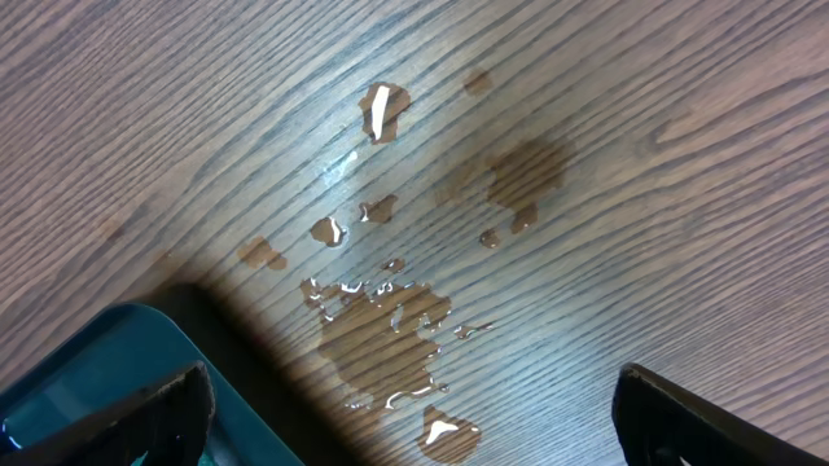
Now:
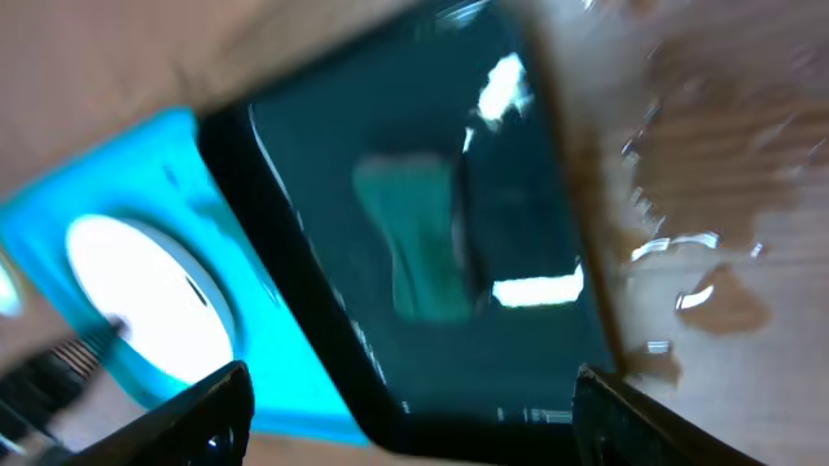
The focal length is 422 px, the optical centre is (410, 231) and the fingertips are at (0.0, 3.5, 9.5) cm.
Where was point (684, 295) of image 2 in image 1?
[420, 439]
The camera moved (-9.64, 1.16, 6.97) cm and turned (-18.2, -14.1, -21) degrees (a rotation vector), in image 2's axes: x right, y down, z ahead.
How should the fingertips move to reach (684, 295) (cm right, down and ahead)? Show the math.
Match in image 1: (420, 439)
Lens distortion: small
With the camera's turn undone = (420, 439) rotated by (18.2, 14.1, 21) degrees = (472, 304)
Parallax in x = 472 - 684 = -212 px
Pixels from centre = 472 - 410 = 62 px
Depth = (focal length · move right - pixels from centre · move ahead) / parallax = (422 · (-9.64) - 62 · 6.97) / (-212) = (-4068.08 - 432.14) / (-212) = -4500.22 / (-212) = 21.2 cm
Right of the camera ≈ 13.9 cm
Down from the camera ≈ 3.3 cm
Offset = (right, down, depth) - fingertips = (13.9, 3.3, 21.2) - (0.0, 3.5, 9.5) = (13.9, -0.2, 11.7) cm
Would closing now pinch that exact spot? no
